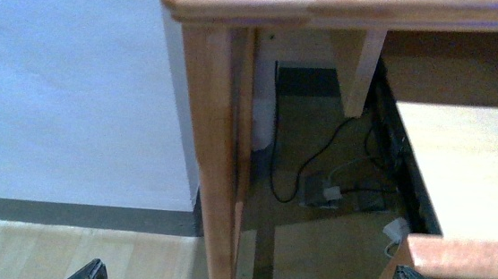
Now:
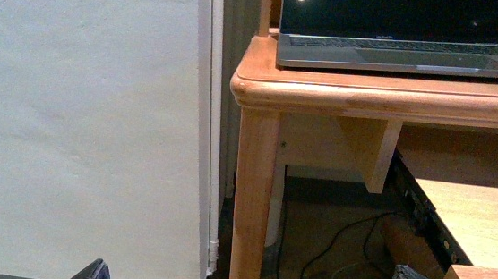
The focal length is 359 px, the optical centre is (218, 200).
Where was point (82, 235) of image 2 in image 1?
[64, 156]
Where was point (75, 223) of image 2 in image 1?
[53, 144]
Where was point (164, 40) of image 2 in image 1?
out of view
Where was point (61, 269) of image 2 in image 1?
[54, 190]
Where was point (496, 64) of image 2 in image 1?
out of view
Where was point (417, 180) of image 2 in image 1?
[399, 104]
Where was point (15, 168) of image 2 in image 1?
out of view
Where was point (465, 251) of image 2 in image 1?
[434, 206]
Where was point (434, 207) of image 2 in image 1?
[411, 146]
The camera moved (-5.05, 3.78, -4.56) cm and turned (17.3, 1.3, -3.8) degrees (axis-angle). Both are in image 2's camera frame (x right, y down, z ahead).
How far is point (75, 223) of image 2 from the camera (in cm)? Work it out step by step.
In image 1: (53, 144)
Lens distortion: small
Without the rotation = (53, 144) rotated by (-17.3, -1.3, 3.8) degrees = (44, 242)
Parallax in x = 44 - 75 = -31 px
Pixels from centre = 44 - 218 = -174 px
Depth = (focal length * move right - pixels from centre * move ahead) / parallax = (359 * (-5.05) - (-174) * (-4.56)) / (-31) = (-1812.95 - 793.44) / (-31) = -2606.39 / (-31) = 84.1 cm
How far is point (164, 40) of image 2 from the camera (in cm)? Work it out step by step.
In image 1: out of view, so can't triangulate
Depth by eye ~ 59.5 cm
